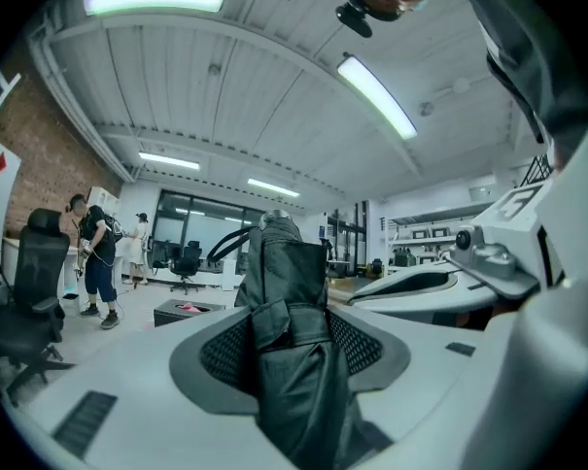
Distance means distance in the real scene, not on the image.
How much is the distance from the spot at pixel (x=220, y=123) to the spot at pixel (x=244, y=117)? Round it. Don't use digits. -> forty-four centimetres
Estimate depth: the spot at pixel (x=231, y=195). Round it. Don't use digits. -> four hundred thirty-nine centimetres
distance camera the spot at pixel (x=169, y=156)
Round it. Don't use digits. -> one hundred ninety-nine centimetres
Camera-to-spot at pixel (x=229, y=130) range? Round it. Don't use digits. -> one hundred ninety-six centimetres
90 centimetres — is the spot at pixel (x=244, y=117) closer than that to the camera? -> no
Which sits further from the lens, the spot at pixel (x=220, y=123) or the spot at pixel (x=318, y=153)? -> the spot at pixel (x=318, y=153)
